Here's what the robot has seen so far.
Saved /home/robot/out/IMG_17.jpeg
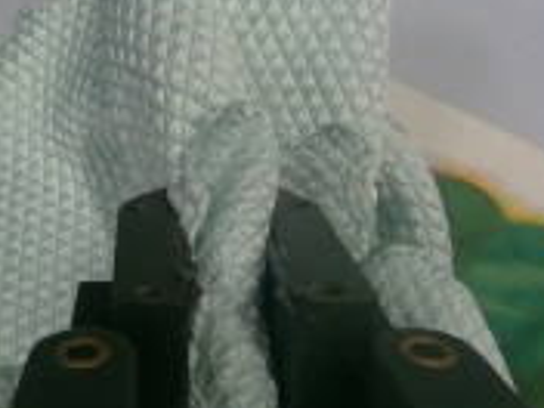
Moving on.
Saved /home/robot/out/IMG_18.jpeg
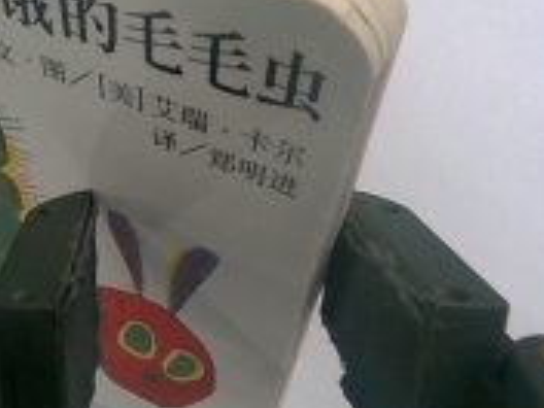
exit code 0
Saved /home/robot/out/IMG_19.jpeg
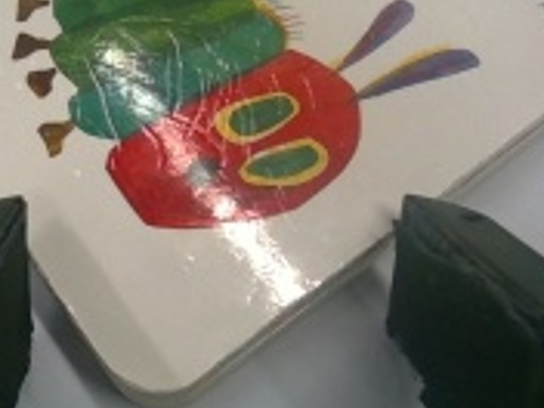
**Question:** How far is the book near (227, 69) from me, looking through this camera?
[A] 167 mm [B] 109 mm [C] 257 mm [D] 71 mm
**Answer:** B

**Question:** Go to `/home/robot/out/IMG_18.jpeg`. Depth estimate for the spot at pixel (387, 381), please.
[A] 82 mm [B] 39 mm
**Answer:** A

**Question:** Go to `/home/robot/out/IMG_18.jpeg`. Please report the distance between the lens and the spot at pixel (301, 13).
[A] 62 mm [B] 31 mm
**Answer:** A

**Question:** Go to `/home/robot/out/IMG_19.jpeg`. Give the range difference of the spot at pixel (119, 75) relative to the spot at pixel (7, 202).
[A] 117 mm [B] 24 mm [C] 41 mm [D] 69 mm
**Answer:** B

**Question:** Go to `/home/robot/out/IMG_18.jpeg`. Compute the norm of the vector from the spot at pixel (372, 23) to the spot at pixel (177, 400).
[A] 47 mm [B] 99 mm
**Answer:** B

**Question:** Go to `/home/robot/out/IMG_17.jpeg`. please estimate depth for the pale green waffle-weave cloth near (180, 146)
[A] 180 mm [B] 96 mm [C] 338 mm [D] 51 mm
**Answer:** B

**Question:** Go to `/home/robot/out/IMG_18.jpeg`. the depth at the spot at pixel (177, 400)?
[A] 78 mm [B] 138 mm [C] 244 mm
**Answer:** B

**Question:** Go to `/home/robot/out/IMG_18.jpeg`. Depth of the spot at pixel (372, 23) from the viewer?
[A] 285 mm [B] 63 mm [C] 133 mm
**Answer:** B

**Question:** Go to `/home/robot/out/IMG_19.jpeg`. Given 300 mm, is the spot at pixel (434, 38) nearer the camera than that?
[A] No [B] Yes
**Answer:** B

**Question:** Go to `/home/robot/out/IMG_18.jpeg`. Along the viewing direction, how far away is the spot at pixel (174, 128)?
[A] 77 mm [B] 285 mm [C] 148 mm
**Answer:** A

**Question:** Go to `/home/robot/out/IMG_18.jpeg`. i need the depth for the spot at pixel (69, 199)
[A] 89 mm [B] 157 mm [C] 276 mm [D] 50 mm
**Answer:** A

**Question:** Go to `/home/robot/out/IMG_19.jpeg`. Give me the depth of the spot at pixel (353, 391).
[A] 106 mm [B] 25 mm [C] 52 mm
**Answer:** A

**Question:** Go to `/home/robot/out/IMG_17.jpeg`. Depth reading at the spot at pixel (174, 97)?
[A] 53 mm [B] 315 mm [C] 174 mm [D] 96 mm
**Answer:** D

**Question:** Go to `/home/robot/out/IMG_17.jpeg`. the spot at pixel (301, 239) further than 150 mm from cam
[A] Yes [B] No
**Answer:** B

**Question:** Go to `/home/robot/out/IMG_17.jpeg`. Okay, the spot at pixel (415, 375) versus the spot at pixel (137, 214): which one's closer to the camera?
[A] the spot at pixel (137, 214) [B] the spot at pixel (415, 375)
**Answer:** B

